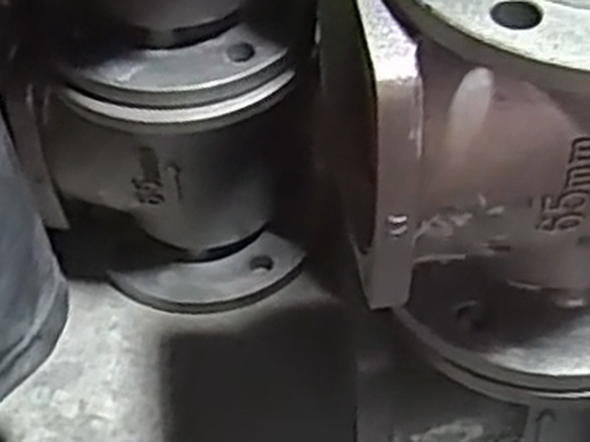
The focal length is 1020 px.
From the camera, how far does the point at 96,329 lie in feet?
2.447

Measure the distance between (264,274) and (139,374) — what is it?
113 mm

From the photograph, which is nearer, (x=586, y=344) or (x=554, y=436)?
(x=586, y=344)

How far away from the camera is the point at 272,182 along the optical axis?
73.1 centimetres

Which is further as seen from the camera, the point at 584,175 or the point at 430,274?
the point at 430,274

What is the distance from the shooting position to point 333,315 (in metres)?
0.739

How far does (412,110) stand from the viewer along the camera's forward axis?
359 mm

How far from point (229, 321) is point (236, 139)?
0.134 m

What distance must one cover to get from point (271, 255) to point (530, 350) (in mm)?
325

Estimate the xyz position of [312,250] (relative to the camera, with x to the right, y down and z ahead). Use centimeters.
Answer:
(1.3, 2.1, 75.5)

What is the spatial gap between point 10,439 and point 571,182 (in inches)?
17.16

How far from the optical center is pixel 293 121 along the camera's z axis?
686 millimetres

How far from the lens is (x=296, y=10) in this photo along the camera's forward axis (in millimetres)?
600

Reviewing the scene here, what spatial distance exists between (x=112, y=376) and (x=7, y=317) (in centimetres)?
23.8

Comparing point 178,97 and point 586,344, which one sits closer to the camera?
point 586,344

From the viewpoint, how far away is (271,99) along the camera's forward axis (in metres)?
0.624

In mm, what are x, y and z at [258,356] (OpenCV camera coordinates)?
(-25, 95, 735)

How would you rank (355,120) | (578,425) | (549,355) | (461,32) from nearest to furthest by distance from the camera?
1. (461,32)
2. (549,355)
3. (578,425)
4. (355,120)

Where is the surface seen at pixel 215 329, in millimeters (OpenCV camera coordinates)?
(-56, 77, 741)

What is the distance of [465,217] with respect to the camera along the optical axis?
1.342 ft

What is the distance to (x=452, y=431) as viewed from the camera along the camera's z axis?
0.555 m

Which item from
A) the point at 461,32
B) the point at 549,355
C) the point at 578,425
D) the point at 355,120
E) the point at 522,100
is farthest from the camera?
the point at 355,120

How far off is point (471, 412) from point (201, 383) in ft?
0.822
